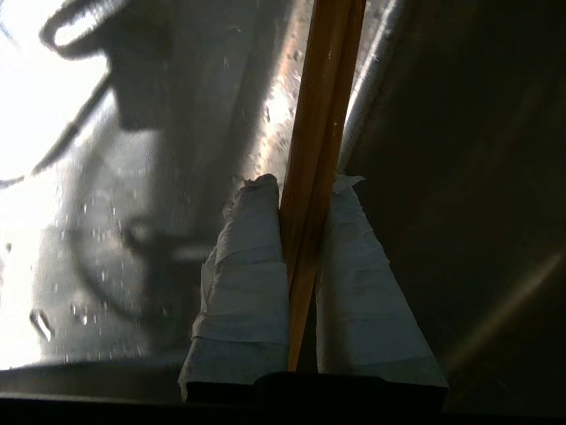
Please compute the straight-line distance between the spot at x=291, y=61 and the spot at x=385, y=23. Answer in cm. approx 5.6 cm
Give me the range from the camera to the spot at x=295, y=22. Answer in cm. Its depth is about 21.4 cm.
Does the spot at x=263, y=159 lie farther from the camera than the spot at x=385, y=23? yes
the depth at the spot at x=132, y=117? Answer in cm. 21.5 cm.
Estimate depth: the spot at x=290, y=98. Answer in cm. I'd estimate 23.7 cm.
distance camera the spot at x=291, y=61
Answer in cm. About 22.6 cm from the camera.
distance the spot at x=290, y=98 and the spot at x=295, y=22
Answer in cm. About 4.3 cm apart.
